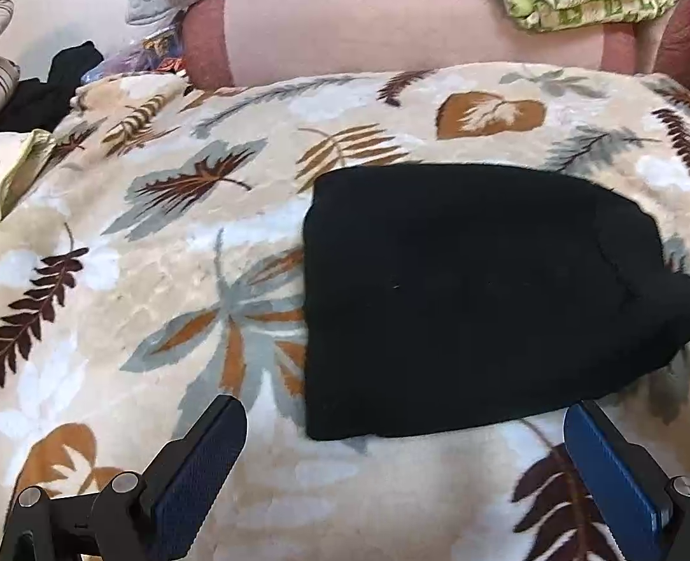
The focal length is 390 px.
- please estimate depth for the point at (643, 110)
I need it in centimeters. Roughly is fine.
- 39 centimeters
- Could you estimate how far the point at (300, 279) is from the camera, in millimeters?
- 242 millimeters
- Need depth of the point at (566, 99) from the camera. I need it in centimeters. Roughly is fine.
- 41 centimeters
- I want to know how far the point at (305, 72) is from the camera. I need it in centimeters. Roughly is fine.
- 55 centimeters
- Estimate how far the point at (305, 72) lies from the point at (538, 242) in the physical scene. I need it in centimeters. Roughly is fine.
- 50 centimeters
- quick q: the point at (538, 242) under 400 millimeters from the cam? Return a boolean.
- true
